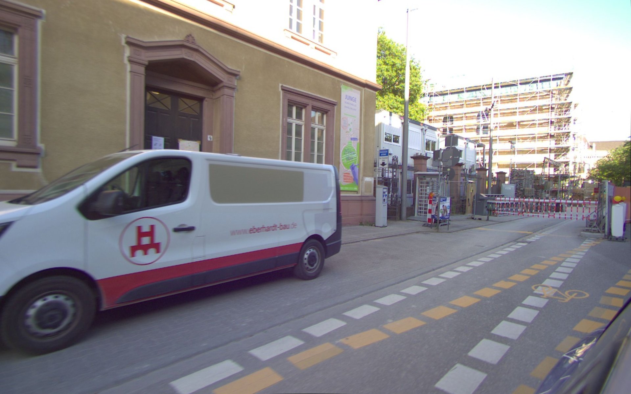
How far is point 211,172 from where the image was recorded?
13.6ft

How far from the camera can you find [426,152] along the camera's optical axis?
2132cm

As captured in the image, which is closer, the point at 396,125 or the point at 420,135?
the point at 396,125

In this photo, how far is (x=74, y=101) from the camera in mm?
6923

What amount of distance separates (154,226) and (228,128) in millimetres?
6202

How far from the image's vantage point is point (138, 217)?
3.46 metres

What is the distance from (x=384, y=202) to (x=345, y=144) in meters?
5.86

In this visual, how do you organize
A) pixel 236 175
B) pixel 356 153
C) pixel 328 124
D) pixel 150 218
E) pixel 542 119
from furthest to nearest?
pixel 542 119
pixel 356 153
pixel 328 124
pixel 236 175
pixel 150 218

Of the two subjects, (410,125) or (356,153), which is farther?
(410,125)

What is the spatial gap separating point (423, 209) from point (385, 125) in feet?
15.9

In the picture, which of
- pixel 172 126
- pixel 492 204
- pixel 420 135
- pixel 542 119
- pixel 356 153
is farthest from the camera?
pixel 542 119

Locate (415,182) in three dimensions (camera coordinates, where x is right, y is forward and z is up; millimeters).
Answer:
(5790, 18167, 601)

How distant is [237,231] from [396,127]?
52.5 ft

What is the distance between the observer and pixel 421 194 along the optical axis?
17584 mm

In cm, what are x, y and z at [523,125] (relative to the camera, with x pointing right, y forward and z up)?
(3274, 5045, 1015)

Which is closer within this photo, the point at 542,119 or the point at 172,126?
the point at 172,126

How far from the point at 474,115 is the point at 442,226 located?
48.2 meters

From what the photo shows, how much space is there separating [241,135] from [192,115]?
4.94 feet

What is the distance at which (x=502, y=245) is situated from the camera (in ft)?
31.4

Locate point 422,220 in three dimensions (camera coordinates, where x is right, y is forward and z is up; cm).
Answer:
(541, 1584, -126)

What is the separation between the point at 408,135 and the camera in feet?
64.3

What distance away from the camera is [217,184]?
4202mm

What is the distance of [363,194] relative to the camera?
45.2 ft
